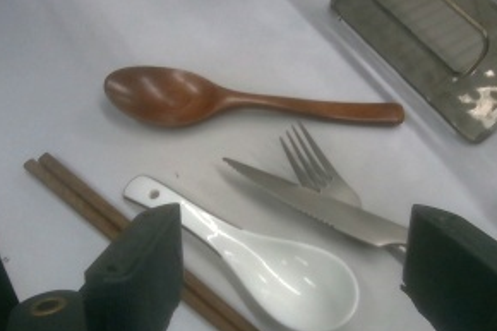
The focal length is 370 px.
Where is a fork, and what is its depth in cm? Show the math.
Location: (319, 179)
Endpoints: (287, 135), (337, 200)
Size in pixels = sqrt((337 - 287)**2 + (200 - 135)**2) = 82 px
Real size ~ 5.1 cm
Depth = focal length * real size / size in pixels = 370 * 5.1 / 82 = 23.0 cm
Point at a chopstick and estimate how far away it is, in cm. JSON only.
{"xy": [59, 180], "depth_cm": 20.1}
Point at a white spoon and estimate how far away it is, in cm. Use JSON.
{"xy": [299, 282], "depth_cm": 18.3}
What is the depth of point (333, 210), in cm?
20.3
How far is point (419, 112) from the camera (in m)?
0.248
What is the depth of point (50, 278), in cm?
18.5
